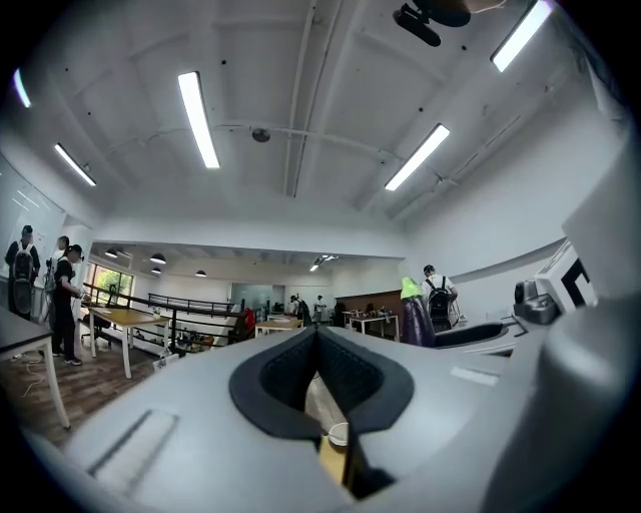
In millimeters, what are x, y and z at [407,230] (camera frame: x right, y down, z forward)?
(2350, -619, 3605)

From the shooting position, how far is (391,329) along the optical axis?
409.1 centimetres

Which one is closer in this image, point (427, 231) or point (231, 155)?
point (231, 155)

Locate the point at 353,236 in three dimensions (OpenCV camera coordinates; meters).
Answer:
(0.793, -0.392, 3.305)

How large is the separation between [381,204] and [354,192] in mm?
808

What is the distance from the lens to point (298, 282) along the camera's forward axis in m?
5.601

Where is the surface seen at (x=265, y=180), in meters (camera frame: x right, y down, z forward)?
(-1.103, -1.582, 2.970)

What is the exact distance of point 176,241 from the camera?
2336mm

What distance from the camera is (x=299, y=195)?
330.6 cm

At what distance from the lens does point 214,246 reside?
2571 millimetres

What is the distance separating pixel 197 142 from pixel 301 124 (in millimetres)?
1441

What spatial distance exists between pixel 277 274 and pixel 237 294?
166.6 cm

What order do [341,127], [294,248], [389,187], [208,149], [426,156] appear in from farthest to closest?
[294,248] > [389,187] > [341,127] > [426,156] > [208,149]

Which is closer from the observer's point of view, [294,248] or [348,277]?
[294,248]

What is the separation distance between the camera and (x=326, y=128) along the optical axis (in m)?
1.895

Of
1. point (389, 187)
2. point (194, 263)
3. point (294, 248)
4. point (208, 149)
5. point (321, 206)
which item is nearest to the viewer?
point (208, 149)

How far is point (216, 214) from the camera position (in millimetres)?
2722

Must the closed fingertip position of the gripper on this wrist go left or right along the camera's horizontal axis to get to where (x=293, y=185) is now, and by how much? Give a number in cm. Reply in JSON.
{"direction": "left", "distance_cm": 49.1}

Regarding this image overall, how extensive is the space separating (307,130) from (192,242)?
2.817m

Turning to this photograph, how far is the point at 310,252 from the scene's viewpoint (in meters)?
2.999

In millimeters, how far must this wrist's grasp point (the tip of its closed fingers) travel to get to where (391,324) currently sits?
5047

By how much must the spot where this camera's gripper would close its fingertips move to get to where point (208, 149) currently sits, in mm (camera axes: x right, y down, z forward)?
(-1313, -1316, 1261)

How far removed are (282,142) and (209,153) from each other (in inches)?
48.58

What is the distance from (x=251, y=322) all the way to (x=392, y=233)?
3.785 metres

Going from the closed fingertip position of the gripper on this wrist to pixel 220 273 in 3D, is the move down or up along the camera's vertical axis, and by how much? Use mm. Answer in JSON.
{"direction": "down", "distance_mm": 649}

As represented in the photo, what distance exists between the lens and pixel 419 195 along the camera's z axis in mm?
2919

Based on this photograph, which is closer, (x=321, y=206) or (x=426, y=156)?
(x=426, y=156)
